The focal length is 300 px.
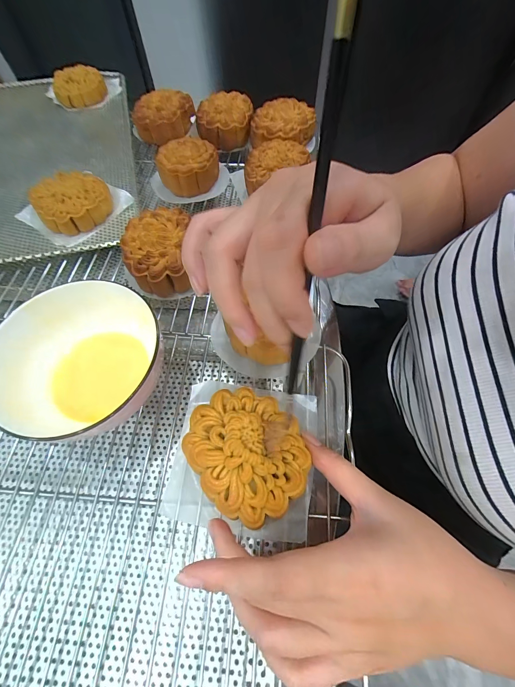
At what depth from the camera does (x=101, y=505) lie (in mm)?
234

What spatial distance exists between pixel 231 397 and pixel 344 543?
0.354 ft

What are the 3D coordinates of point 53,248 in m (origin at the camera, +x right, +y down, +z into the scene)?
(-0.220, -0.103, 0.321)

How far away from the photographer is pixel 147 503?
232 millimetres

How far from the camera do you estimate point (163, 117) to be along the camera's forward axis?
40.1 cm

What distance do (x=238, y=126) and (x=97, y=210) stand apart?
0.210 metres

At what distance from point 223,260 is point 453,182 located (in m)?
0.257

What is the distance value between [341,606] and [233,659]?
0.104m

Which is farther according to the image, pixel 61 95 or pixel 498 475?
pixel 61 95

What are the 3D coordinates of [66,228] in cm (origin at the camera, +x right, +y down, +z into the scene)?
(-20.8, -12.5, 32.5)

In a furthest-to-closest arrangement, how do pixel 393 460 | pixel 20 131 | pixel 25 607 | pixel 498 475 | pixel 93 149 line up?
pixel 20 131, pixel 93 149, pixel 393 460, pixel 25 607, pixel 498 475

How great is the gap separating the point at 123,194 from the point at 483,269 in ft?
1.217

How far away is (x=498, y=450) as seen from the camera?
0.606 ft

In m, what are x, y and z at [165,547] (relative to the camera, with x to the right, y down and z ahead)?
(-0.067, 0.149, 0.218)

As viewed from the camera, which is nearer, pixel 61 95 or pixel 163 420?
pixel 163 420

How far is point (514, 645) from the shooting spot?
6.15 inches

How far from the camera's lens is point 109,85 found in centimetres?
51.6

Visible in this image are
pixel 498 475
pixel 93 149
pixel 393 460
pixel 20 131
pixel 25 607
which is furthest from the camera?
pixel 20 131

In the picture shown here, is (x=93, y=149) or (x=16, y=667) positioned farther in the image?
(x=93, y=149)

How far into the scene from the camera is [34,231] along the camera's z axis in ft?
1.099

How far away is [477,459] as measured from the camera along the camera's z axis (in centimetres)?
19.4

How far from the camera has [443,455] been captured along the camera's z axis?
22.3cm

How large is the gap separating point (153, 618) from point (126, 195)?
40.1 cm
